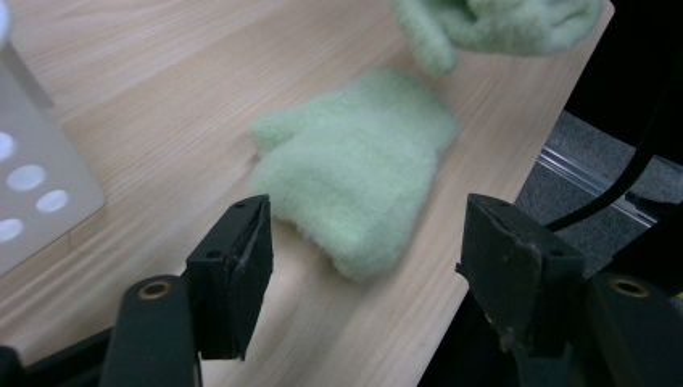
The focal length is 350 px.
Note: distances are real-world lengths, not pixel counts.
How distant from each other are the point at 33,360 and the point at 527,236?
0.500 feet

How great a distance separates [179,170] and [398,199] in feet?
0.326

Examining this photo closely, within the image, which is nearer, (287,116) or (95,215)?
(95,215)

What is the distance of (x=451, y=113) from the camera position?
0.204 meters

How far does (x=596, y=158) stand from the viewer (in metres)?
1.165

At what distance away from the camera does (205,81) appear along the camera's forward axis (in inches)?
7.48

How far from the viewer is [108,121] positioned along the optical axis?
16.6 centimetres

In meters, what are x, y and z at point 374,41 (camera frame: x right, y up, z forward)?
(0.022, 0.102, 0.233)

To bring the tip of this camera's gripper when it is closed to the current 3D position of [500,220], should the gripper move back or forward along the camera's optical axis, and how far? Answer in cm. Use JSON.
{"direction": "back", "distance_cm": 3.1}

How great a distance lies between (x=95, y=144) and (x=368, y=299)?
140 millimetres

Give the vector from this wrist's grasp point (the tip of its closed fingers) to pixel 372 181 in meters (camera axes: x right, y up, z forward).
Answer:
(0.003, 0.013, 0.033)

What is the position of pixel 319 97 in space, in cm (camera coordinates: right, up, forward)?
(-1.1, 5.0, 18.2)

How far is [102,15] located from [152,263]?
0.162 meters

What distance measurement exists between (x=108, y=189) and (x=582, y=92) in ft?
4.353

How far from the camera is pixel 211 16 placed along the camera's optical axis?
21.9 centimetres

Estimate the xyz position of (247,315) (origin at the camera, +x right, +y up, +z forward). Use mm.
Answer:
(-21, -27, 78)

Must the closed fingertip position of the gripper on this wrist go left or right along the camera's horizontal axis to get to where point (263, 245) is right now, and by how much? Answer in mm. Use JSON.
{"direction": "left", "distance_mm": 30}

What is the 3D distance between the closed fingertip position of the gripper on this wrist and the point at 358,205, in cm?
2.5

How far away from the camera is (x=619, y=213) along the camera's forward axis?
1.061m

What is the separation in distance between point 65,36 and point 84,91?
1.77 inches

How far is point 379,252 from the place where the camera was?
13.5cm

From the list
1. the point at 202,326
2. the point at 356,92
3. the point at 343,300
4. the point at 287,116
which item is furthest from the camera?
the point at 356,92

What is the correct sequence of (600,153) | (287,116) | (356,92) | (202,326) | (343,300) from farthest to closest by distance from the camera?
(600,153), (356,92), (287,116), (343,300), (202,326)

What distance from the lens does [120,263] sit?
0.437 ft

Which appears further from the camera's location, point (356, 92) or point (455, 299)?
point (356, 92)

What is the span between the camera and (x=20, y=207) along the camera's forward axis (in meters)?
0.110

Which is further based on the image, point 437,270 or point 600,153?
point 600,153
